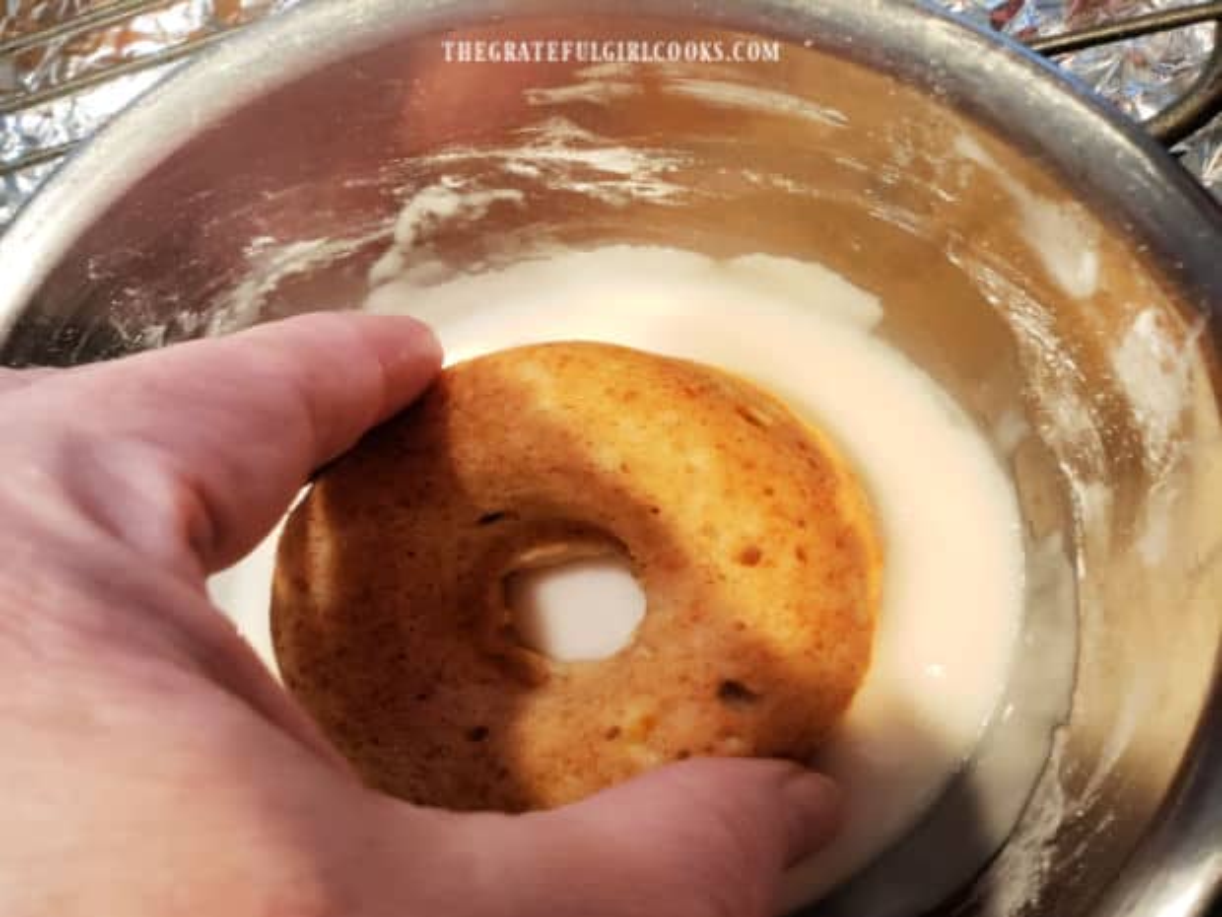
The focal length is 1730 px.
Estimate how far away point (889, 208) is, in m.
0.236
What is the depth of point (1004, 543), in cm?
24.3
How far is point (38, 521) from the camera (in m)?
0.176
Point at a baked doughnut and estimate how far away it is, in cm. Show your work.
Location: (556, 497)
Opposite edges: (272, 622), (876, 539)
Size in the image = √((876 - 272)² + (622 - 539)²) = 610 px
Physical size ≈ 7.9 cm
Distance from the camera = focal length · physical size / size in the image = 1730 · 7.9 / 610 = 22.4 cm
